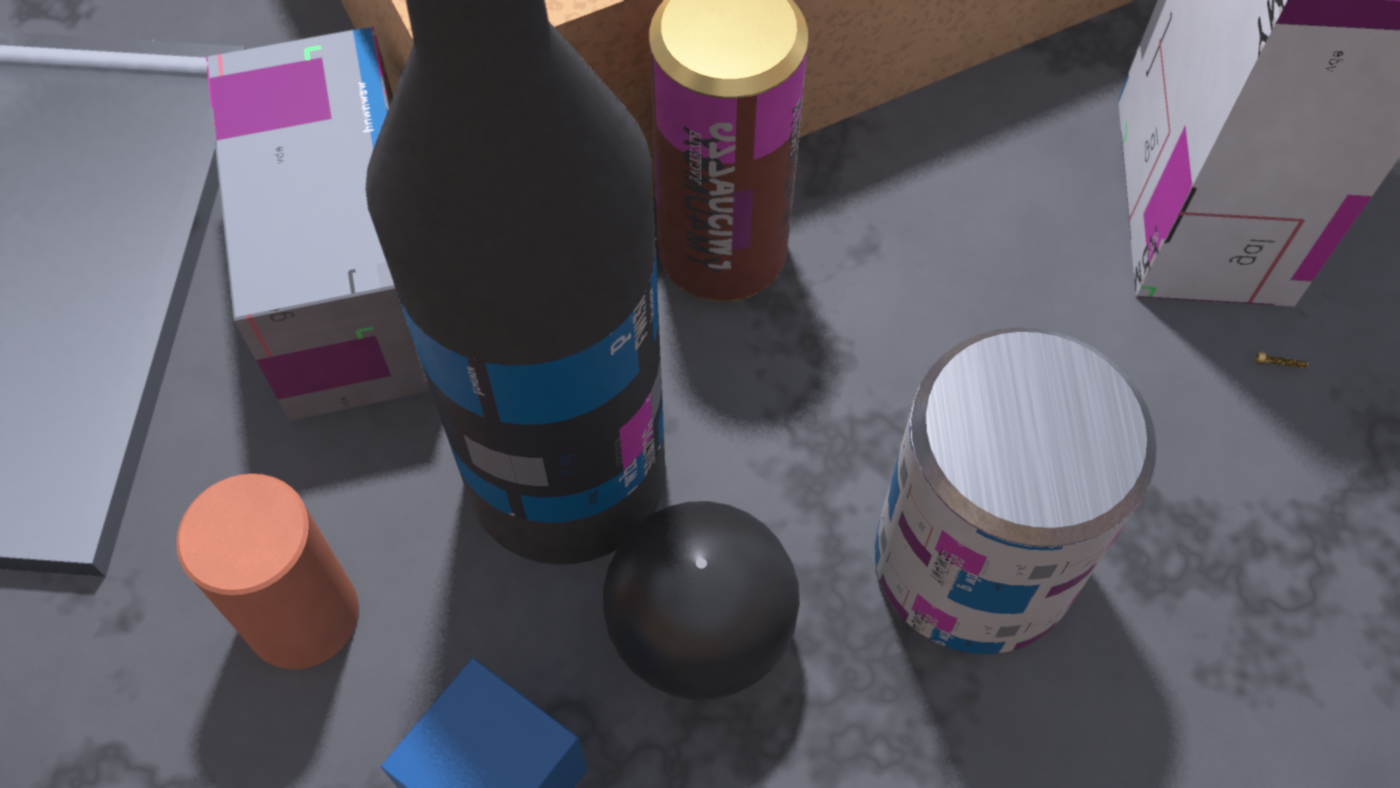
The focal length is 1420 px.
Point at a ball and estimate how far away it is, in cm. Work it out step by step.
Position in the image: (701, 600)
Edge pixels: (701, 501), (701, 699)
Apparent span = 699 - 501 = 198 px
Physical span ≈ 6.4 cm
Distance = focal length * physical span / apparent span = 1420 * 6.4 / 198 = 45.9 cm
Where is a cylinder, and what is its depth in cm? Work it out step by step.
Position in the image: (268, 570)
Edge pixels: (222, 614), (318, 530)
Apparent span = sqrt((318 - 222)^2 + (614 - 530)^2) = 128 px
Physical span ≈ 4.0 cm
Distance = focal length * physical span / apparent span = 1420 * 4.0 / 128 = 44.4 cm
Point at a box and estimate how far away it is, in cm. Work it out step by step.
Position in the image: (309, 221)
Edge pixels: (292, 41), (339, 409)
Apparent span = sqrt((339 - 292)^2 + (409 - 41)^2) = 371 px
Physical span ≈ 14.1 cm
Distance = focal length * physical span / apparent span = 1420 * 14.1 / 371 = 54.0 cm
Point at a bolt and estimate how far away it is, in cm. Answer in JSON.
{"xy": [1279, 360], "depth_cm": 56.2}
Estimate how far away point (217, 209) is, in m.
0.600
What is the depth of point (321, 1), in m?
0.655
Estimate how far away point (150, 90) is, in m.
0.626
